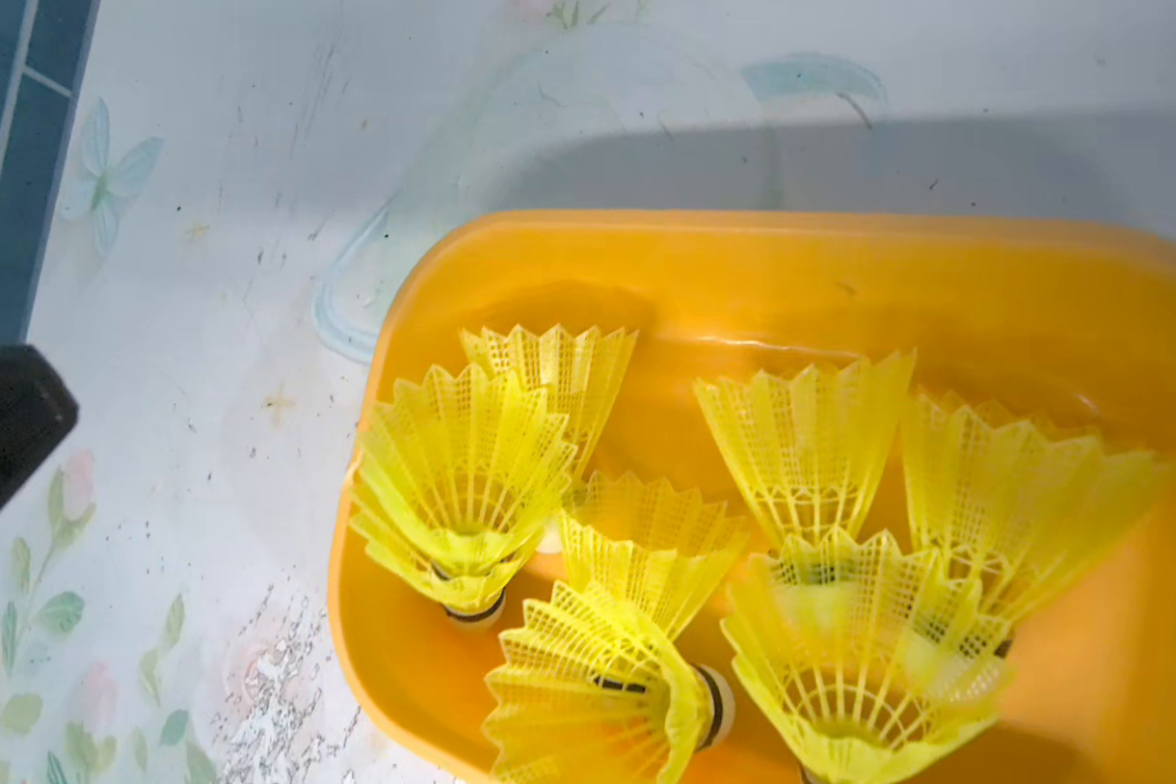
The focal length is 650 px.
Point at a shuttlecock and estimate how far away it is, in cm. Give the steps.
Location: (807, 429)
Endpoints: (804, 368), (828, 532)
Size in the image = √((828 - 804)² + (532 - 368)²) = 166 px
Actual size ≈ 4.6 cm
Distance from the camera = focal length · actual size / size in the image = 650 · 4.6 / 166 = 18.0 cm
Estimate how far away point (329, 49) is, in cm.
36.9
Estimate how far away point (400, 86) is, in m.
0.34
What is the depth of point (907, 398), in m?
0.17
